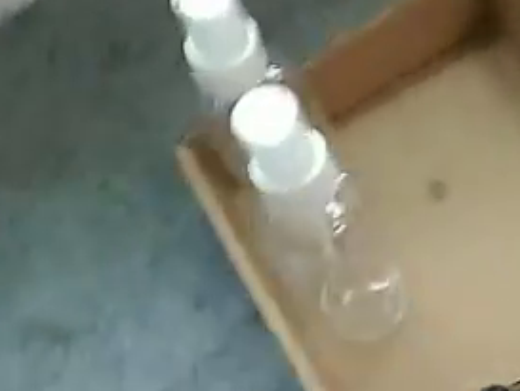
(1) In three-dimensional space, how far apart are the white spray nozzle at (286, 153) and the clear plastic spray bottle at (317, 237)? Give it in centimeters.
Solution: 5.0 cm
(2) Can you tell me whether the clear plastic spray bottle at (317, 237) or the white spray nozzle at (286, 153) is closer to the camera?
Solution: the white spray nozzle
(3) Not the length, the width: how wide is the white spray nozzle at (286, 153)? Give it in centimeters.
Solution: 1.8 cm
